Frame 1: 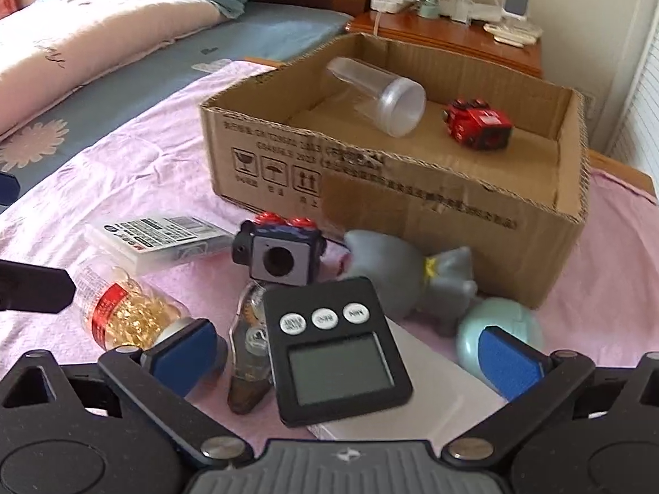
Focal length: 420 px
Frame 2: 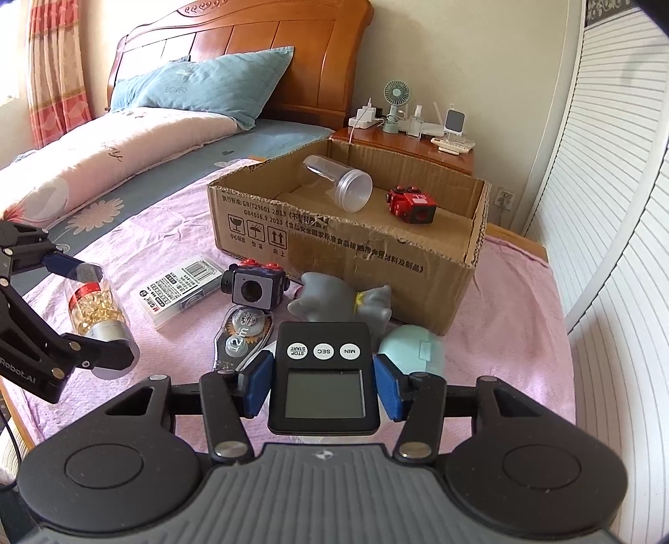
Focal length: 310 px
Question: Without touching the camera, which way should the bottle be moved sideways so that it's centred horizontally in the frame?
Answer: Right

